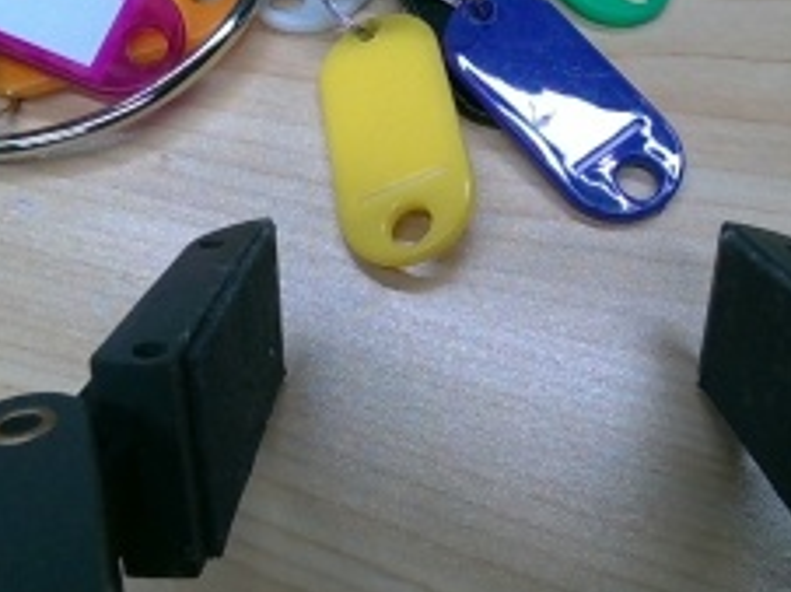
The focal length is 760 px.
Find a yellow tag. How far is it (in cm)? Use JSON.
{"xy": [393, 138], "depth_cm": 11.8}
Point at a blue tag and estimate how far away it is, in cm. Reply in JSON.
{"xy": [561, 103], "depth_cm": 12.3}
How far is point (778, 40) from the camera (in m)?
0.139
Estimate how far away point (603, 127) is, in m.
0.122
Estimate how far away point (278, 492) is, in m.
0.102
